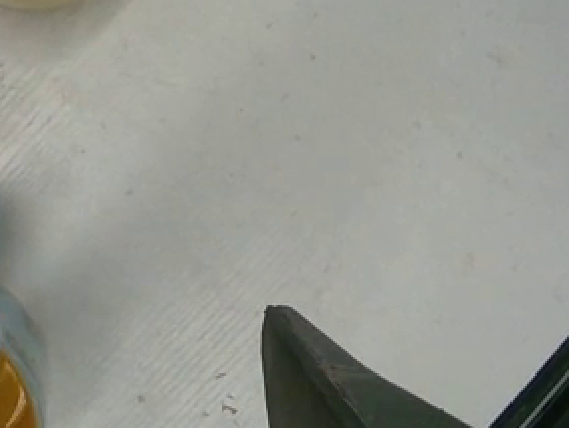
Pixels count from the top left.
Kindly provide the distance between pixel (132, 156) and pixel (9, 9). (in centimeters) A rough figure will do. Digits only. 9
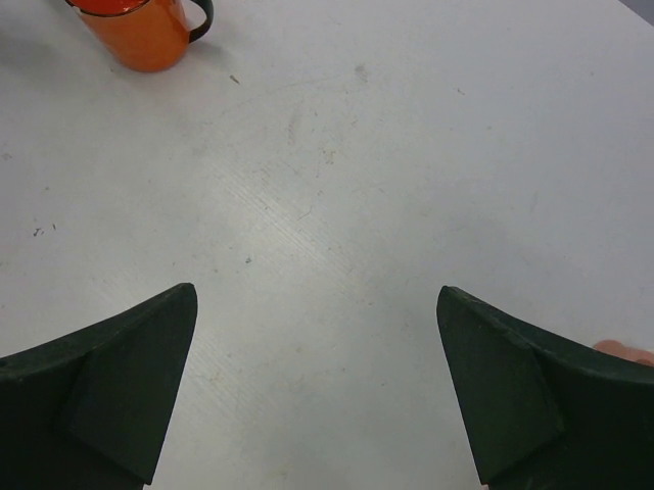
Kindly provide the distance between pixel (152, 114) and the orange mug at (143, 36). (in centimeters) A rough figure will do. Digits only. 7
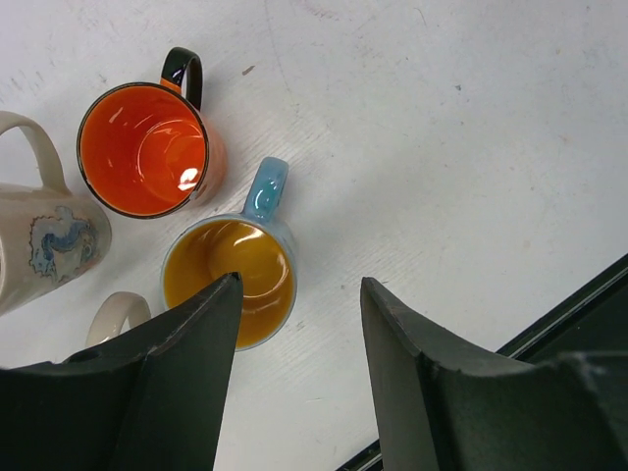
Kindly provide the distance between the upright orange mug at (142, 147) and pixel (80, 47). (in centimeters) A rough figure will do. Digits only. 10
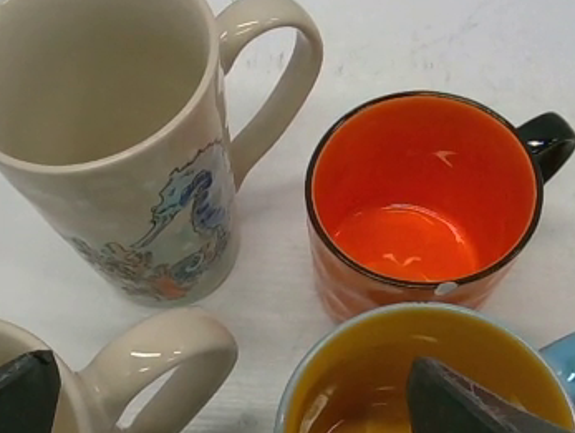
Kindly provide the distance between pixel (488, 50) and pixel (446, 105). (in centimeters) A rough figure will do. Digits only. 14
